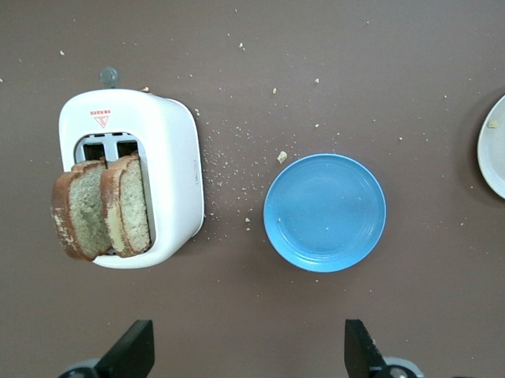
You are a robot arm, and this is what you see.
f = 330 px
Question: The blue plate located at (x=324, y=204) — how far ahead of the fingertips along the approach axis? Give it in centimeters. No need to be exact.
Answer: 38cm

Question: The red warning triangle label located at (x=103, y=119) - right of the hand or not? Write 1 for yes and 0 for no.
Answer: 0

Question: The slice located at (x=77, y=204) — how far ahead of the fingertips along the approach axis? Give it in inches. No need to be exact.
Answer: 7in

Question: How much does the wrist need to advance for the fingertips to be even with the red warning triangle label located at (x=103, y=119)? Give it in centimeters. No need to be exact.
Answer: 22cm

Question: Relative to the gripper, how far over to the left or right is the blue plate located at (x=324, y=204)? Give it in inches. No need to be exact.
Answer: 4in right

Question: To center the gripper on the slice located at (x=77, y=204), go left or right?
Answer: Left

